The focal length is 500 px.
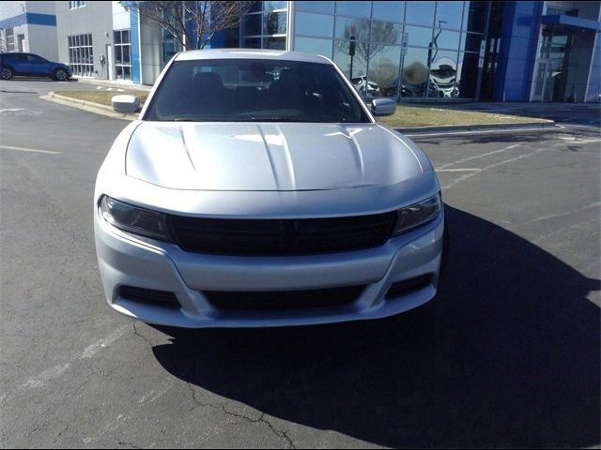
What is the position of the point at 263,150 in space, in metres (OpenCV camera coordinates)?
(-0.21, -0.43, 2.87)

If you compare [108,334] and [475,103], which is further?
[475,103]

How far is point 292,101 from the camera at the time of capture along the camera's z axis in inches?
158

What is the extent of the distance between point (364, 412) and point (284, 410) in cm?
38

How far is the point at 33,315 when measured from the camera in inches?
128

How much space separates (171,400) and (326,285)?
943mm

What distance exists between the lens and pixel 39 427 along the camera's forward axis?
226 cm

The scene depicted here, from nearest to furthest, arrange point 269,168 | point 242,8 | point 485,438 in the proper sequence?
1. point 485,438
2. point 269,168
3. point 242,8

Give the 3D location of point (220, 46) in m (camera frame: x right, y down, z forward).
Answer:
(-3.77, -8.40, 23.67)

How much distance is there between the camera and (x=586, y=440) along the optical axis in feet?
7.32

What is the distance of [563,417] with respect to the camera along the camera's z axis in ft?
7.79

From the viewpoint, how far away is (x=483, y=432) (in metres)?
2.27

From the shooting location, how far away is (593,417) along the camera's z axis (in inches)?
93.4

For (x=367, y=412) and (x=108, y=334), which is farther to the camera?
(x=108, y=334)

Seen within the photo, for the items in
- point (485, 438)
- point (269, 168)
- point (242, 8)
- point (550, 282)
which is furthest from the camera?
point (242, 8)

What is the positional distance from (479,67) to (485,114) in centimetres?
1140

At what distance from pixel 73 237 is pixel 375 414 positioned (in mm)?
3463

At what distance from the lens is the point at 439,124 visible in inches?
559

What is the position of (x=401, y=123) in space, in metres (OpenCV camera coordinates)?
(2.81, -2.84, 14.04)

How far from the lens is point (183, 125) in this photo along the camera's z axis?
3.45m

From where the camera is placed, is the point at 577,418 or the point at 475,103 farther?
the point at 475,103

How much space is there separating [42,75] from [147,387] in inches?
1384

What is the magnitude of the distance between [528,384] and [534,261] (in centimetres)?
194
